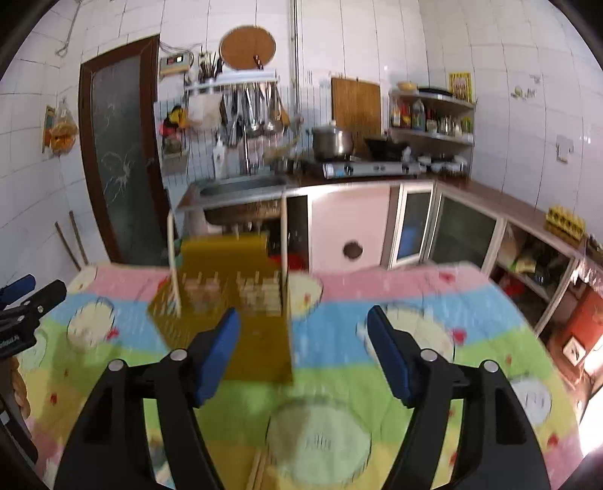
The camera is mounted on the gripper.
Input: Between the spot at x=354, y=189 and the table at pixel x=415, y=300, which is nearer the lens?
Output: the table at pixel x=415, y=300
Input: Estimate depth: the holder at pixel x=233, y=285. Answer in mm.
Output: 272 mm
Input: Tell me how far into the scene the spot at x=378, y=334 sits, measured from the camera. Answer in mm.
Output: 99 mm
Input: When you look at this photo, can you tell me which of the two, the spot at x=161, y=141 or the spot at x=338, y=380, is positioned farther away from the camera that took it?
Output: the spot at x=161, y=141
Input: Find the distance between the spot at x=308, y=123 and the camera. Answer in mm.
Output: 1424 mm
